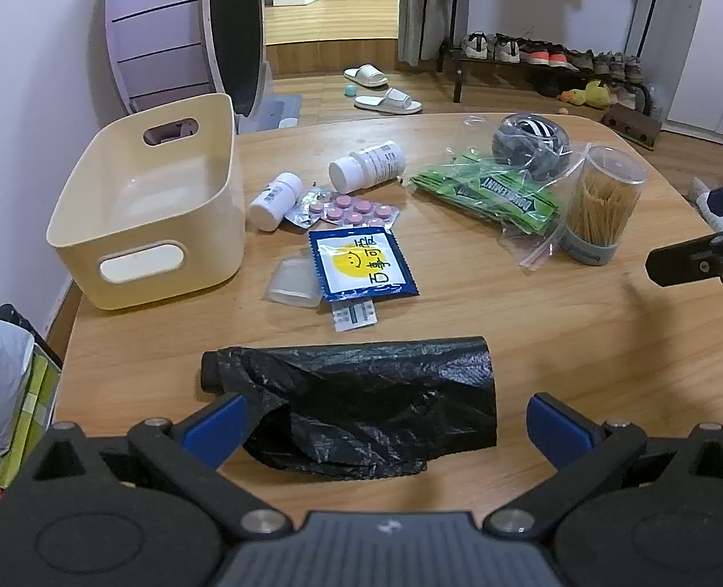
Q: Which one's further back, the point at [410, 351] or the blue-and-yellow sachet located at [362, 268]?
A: The blue-and-yellow sachet located at [362, 268].
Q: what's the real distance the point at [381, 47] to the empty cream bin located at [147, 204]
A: Around 1.879 meters.
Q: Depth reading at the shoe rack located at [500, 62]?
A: Around 1.617 meters.
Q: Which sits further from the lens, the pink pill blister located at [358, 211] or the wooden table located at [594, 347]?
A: The pink pill blister.
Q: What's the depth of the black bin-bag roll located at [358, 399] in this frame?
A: Around 0.207 meters.
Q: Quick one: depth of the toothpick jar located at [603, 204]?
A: Around 0.253 meters.
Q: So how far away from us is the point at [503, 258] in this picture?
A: Around 0.298 meters.
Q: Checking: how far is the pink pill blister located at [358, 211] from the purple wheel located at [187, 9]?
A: Around 0.845 meters.
